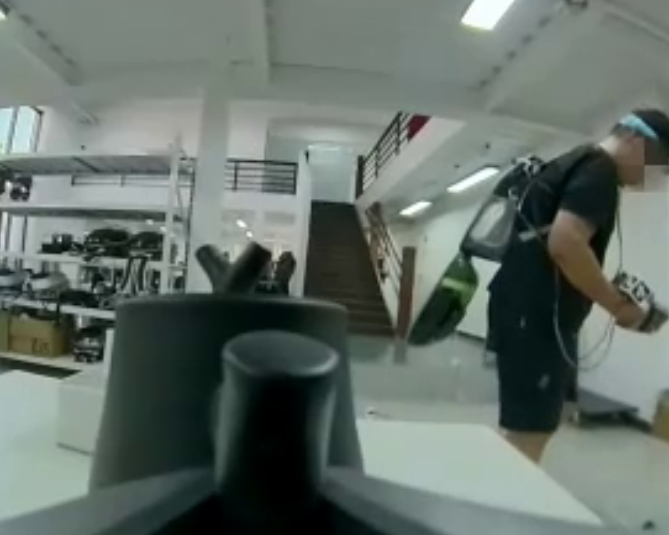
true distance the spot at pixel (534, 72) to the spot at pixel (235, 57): 2.47 meters
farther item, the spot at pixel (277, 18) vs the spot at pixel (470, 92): The spot at pixel (470, 92)
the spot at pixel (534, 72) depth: 2.69 meters
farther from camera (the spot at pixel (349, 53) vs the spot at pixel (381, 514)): The spot at pixel (349, 53)
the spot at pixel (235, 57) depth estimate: 2.99 meters
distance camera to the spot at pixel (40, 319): 2.31 meters
